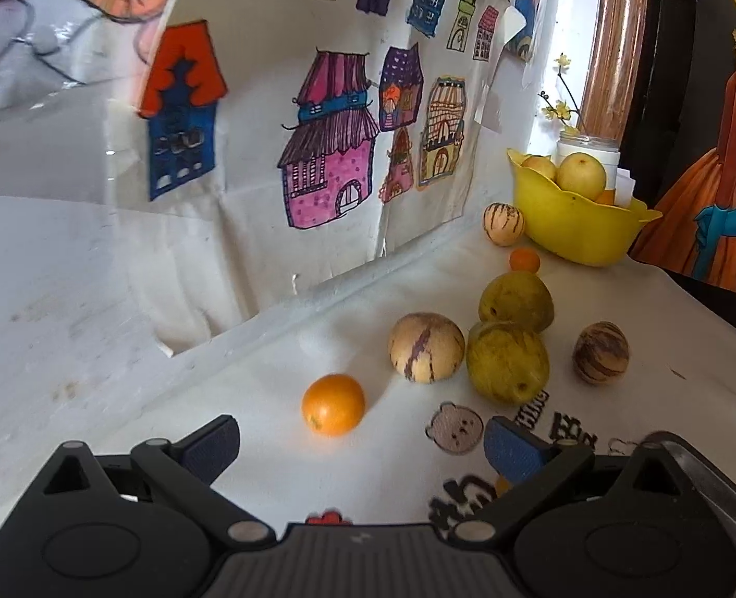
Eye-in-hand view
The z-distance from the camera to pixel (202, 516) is 6.0 cm.
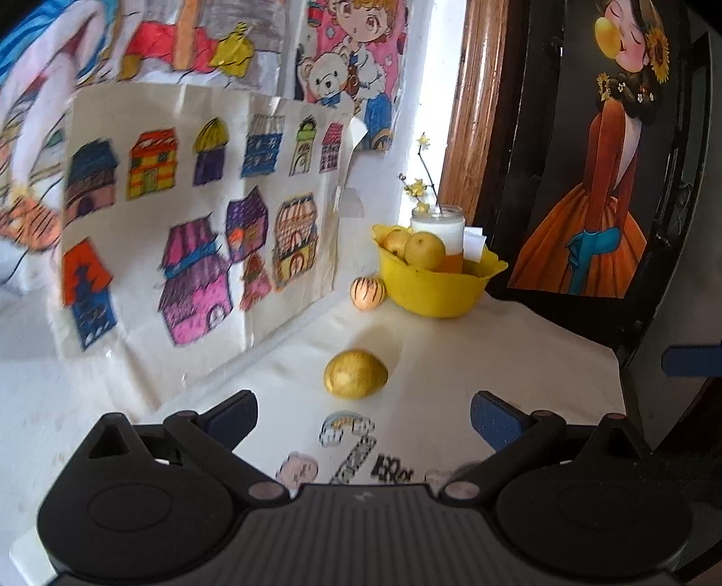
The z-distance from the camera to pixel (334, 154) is 37.9 cm.
